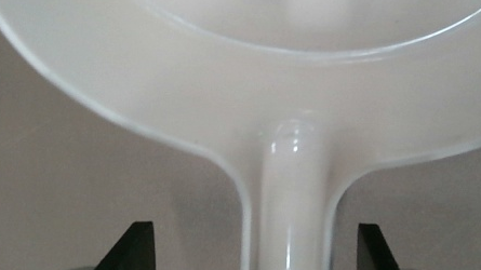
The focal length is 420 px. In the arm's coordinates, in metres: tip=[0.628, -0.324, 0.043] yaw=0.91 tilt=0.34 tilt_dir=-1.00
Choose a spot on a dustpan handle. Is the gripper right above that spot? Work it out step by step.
Dustpan handle: pixel (283, 253)
Spot straight below the gripper: (254, 253)
Error right in the image: about 0.015 m
Error up in the image: about 0.027 m
Image right, in the arm's axes = (cos(yaw), sin(yaw)) = (cos(0.91), sin(0.91)) = (0.614, 0.790)
Image up, in the arm's axes = (-sin(yaw), cos(yaw)) = (-0.790, 0.614)
Move = error right * image right + error up * image up = 0.015 * (0.614, 0.790) + 0.027 * (-0.790, 0.614) = (-0.012, 0.028) m
New position = tip + move = (0.628, -0.324) + (-0.012, 0.028) = (0.616, -0.296) m
Distance to move = sqrt((-0.012)^2 + 0.028^2) = 0.030 m
Lined up (within 0.02 m)? 0.030 >= 0.02, so no
